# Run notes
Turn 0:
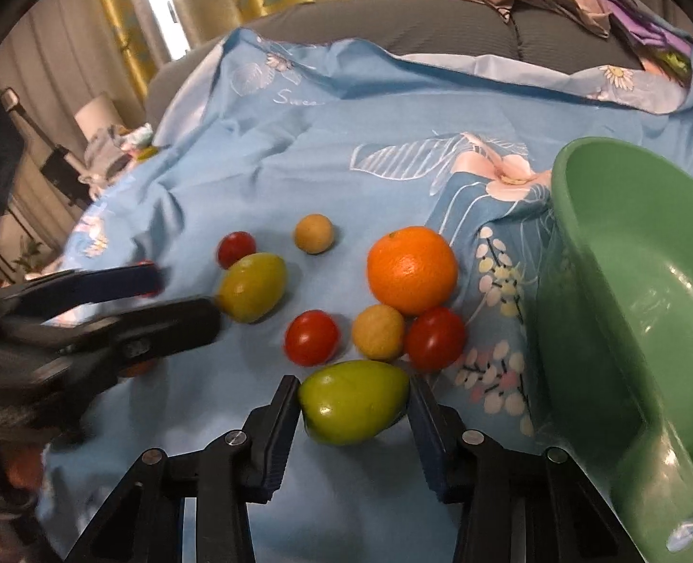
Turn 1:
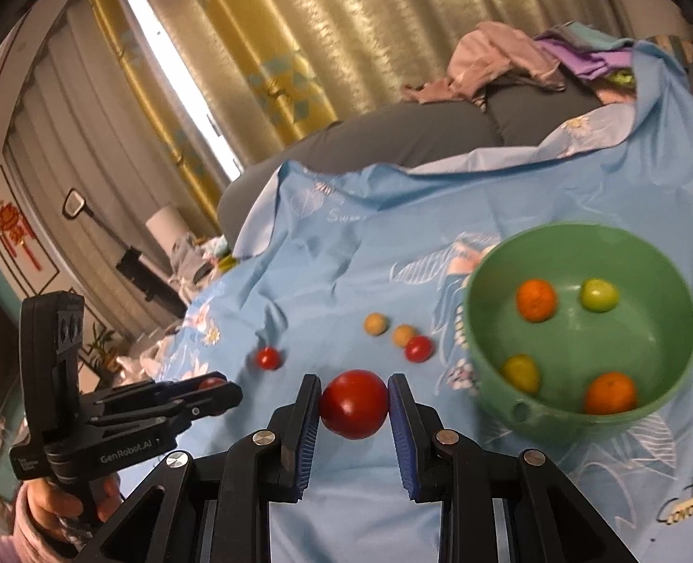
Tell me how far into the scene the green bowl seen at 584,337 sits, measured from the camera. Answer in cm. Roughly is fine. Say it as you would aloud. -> Twenty centimetres
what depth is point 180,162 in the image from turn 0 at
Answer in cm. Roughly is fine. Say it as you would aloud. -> Thirty-seven centimetres
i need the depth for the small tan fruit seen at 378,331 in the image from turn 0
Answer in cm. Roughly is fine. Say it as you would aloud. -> Twelve centimetres
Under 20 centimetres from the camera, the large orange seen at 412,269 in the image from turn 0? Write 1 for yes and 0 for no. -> 1
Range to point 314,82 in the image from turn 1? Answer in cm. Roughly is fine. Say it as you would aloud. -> Ninety-one centimetres
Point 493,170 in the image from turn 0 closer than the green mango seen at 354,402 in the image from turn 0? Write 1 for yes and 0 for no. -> 0
